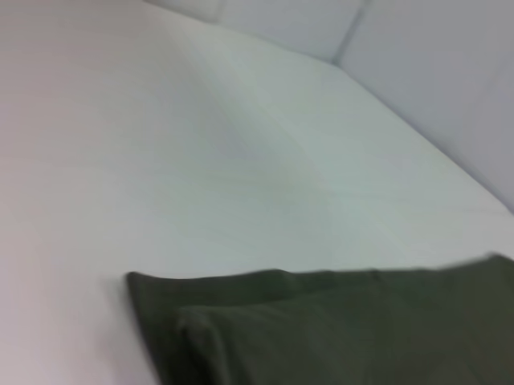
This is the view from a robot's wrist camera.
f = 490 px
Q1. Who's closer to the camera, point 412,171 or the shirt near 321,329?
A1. The shirt near 321,329.

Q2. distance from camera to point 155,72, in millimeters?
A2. 658 mm.

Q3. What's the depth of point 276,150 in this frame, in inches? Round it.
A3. 25 in.

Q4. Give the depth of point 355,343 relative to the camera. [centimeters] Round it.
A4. 38 cm.

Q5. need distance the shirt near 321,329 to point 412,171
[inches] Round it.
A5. 21 in.

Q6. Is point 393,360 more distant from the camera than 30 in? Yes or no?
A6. No.

